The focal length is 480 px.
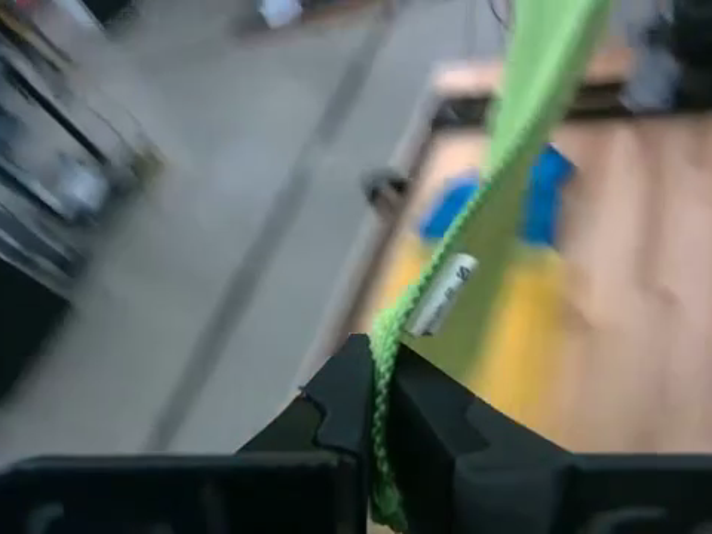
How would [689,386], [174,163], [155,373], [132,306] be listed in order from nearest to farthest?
[689,386] < [155,373] < [132,306] < [174,163]

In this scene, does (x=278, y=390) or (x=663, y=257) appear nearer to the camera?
(x=663, y=257)

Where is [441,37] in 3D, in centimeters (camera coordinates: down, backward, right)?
(-124.3, -263.5, 45.8)

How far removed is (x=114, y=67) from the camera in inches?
173.28

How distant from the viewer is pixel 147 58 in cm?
431.4

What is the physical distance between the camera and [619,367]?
1.661 ft

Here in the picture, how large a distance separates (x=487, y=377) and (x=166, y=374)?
5.849 feet

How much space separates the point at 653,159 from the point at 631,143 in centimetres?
4.2

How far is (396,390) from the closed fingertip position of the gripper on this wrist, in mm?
29

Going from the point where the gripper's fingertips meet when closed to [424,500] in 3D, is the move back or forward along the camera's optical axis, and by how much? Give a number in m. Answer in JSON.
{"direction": "back", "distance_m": 0.042}

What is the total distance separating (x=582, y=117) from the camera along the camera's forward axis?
0.722m

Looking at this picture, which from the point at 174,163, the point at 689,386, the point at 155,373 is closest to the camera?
the point at 689,386

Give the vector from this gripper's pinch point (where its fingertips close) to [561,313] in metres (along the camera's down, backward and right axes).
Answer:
(0.034, -0.454, 0.231)

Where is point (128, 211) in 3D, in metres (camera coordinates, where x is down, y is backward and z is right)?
(-0.348, -2.926, -1.429)

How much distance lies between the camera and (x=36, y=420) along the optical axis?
2.140 meters

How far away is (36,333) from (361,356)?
274.8 centimetres

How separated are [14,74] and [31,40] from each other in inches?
28.52

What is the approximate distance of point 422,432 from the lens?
2.69 inches

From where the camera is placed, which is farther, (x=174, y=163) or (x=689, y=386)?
(x=174, y=163)

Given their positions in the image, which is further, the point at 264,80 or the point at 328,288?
the point at 264,80

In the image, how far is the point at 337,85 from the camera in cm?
280.4

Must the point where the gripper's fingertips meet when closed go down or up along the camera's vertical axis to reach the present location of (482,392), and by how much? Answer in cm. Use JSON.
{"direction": "down", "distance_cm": 12.0}

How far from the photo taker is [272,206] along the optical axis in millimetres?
2394

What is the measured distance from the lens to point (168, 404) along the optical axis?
1.909 meters

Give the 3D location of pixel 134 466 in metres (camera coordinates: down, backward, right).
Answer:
(0.015, -0.034, -0.016)

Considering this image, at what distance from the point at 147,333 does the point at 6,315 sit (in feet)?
2.220

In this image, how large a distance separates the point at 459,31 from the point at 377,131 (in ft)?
2.485
